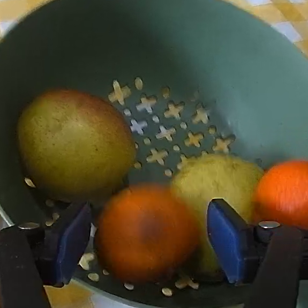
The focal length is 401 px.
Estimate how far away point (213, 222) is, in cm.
13.0
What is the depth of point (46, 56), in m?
0.227
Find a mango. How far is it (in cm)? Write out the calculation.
Location: (74, 144)
Edge pixels: (17, 143), (136, 148)
Span in pixels = √((136 - 17)² + (148 - 143)²) = 119 px
Physical span ≈ 6.3 cm
Distance from the camera = focal length × physical span / span in pixels = 401 × 6.3 / 119 = 21.2 cm
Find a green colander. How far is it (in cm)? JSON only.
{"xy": [254, 56], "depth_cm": 25.7}
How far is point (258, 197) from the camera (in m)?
0.170
